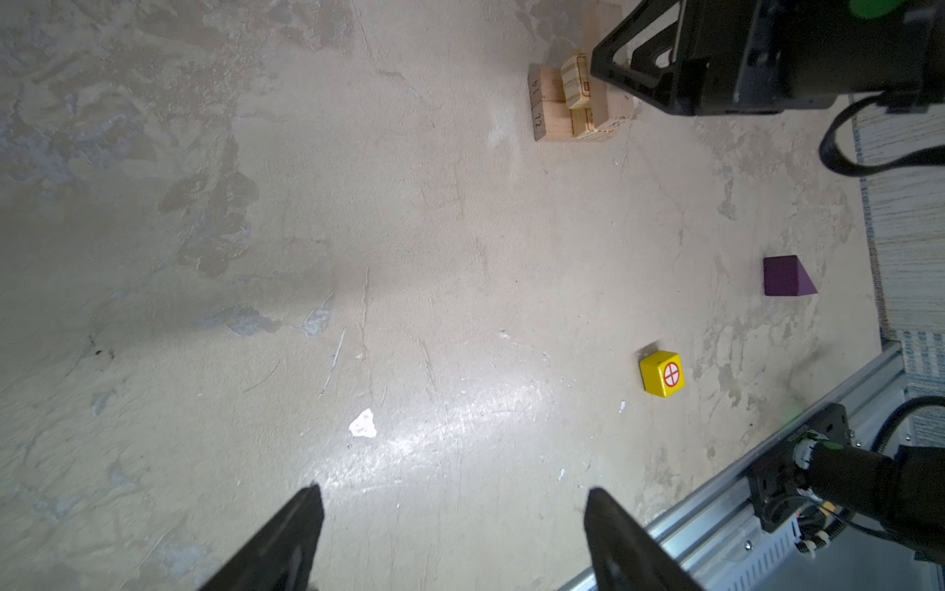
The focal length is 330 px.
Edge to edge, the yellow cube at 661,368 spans 3 cm.
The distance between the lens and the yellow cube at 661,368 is 29 cm.
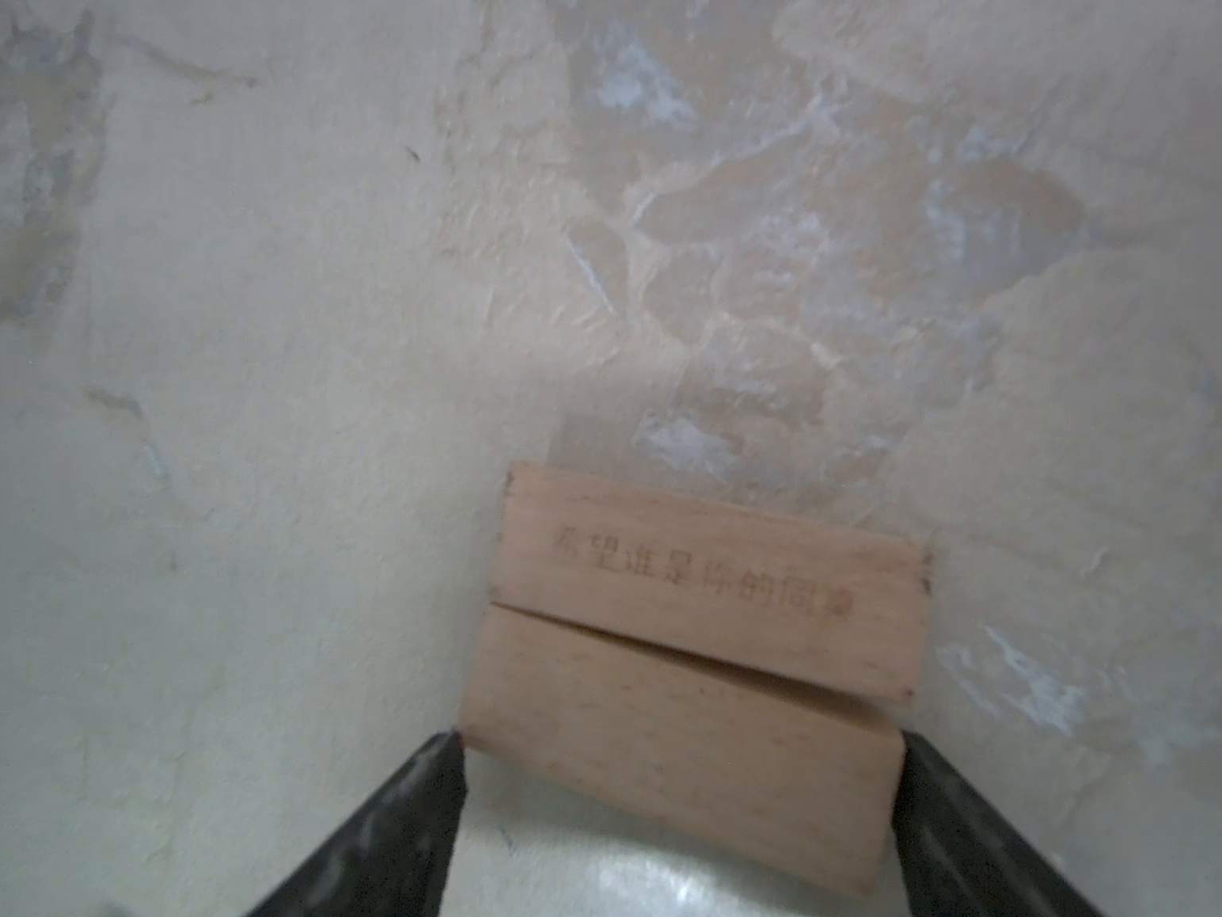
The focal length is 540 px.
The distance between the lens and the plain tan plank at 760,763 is 9 cm.
